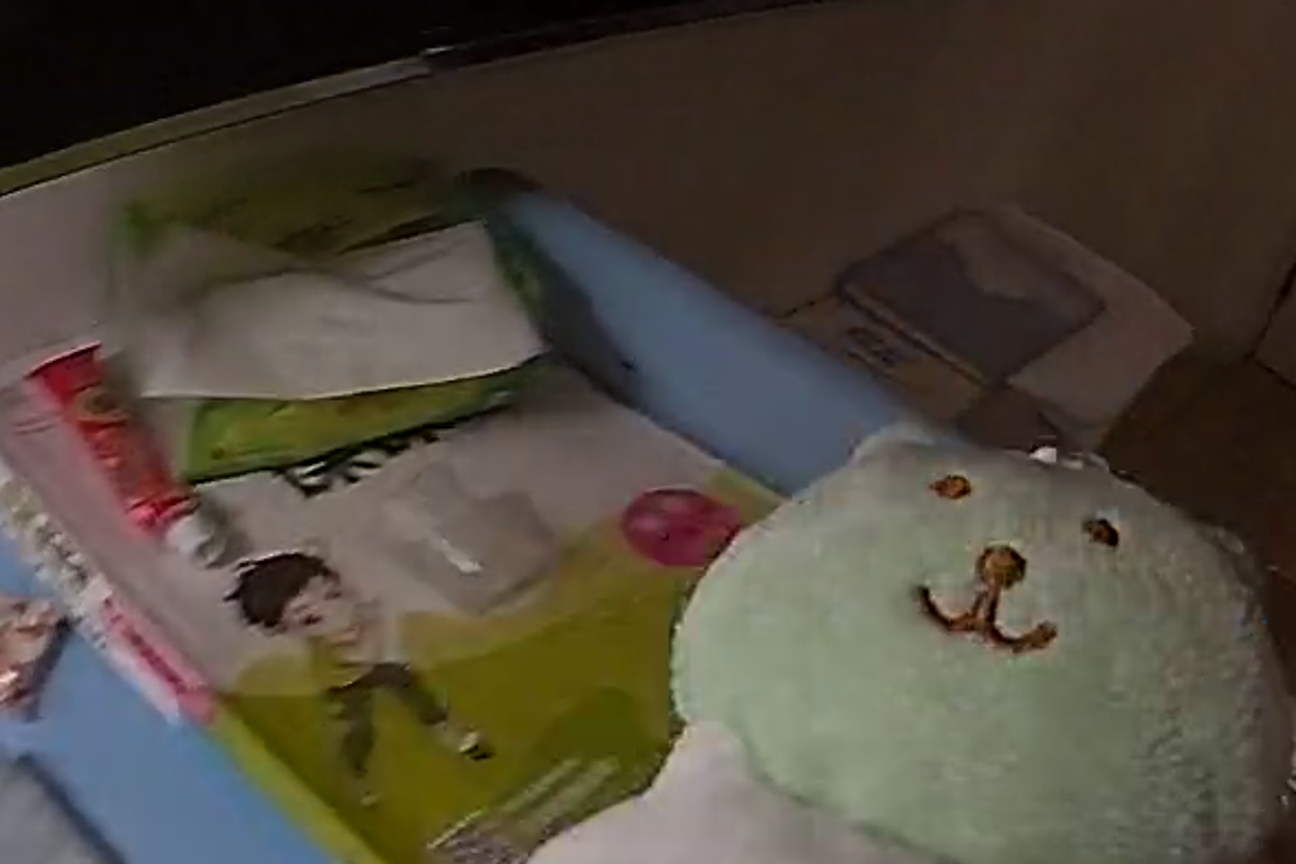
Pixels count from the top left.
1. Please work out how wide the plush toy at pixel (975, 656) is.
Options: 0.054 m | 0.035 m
0.054 m
